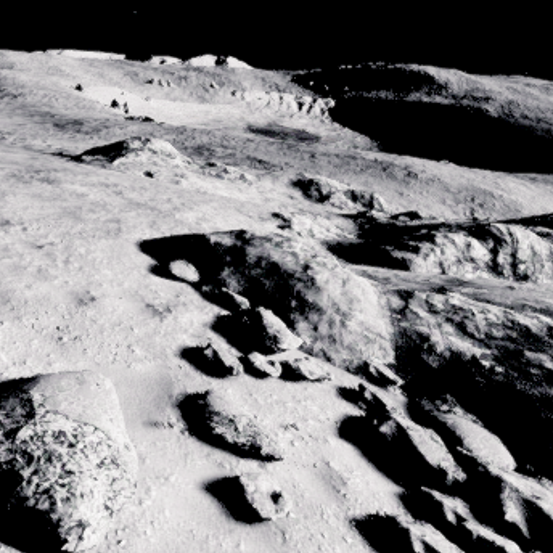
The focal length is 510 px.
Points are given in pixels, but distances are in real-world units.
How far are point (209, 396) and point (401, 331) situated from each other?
16.7ft

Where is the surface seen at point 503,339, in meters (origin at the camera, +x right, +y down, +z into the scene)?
(4.08, 1.23, 10.26)

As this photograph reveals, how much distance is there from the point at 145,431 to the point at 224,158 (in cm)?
5027

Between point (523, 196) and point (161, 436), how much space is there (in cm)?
5610

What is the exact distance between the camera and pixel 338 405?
278 inches

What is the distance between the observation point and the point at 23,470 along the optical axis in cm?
327

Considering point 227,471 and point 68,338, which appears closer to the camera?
point 227,471

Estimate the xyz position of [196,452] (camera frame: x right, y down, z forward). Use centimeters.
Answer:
(-77, 169, 473)

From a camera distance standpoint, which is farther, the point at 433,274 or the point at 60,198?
the point at 433,274

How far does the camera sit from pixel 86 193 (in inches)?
603

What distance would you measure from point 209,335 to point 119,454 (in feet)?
11.9

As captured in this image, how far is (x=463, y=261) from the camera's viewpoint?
2052cm

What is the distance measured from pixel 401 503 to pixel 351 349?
363 centimetres

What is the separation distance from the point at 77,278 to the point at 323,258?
535cm

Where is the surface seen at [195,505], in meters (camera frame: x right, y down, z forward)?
(-0.67, 1.90, 4.05)

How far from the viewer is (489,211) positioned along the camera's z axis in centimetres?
4686

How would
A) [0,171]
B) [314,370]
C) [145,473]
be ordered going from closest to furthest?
[145,473] < [314,370] < [0,171]

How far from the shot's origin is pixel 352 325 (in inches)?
363

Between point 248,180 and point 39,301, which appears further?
point 248,180

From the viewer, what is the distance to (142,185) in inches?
878

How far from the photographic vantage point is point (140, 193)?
19.0 metres

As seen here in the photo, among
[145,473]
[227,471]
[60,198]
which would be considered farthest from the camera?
[60,198]

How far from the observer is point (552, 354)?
32.3 feet
